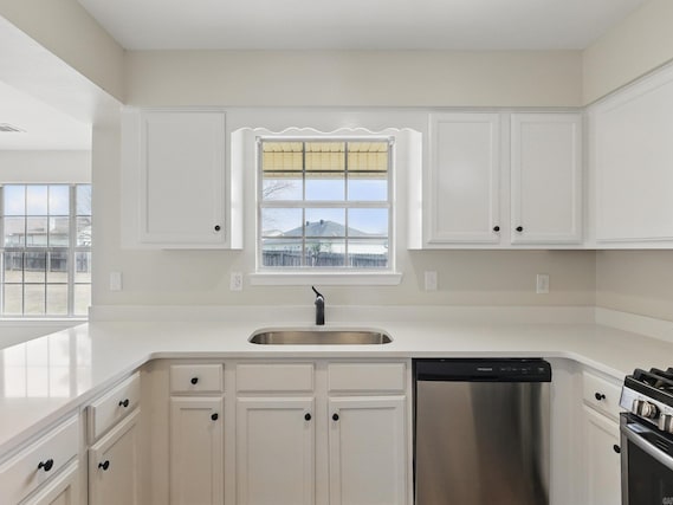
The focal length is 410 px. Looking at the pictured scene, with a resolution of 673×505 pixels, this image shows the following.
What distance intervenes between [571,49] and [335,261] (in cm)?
187

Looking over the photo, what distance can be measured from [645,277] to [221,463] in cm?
238

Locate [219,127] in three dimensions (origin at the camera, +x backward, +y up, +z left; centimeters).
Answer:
(-227, 71, 66)

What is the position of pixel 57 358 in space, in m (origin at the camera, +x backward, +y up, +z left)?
(-1.66, -0.45, 1.17)

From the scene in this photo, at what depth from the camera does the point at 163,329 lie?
2.31m

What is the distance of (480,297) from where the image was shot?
2.62 metres

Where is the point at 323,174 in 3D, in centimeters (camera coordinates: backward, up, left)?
(-280, 54, 9)

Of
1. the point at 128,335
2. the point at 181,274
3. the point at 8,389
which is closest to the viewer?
the point at 8,389

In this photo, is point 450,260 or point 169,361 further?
point 450,260

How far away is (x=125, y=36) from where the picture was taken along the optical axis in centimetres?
216

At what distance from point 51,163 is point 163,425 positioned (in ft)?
13.1

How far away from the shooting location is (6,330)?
4.53 m

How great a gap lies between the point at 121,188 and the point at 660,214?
2767 millimetres

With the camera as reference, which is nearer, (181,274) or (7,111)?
(181,274)

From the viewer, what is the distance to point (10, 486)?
100cm

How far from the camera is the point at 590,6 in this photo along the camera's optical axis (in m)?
1.98

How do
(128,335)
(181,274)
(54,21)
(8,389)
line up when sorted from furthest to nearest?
(181,274) > (128,335) > (54,21) > (8,389)

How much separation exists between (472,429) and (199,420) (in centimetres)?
126

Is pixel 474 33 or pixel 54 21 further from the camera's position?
pixel 474 33

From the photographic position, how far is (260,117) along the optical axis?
2.30 metres

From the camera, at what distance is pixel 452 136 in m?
2.31

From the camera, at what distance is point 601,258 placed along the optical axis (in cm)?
259

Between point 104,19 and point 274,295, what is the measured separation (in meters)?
1.74
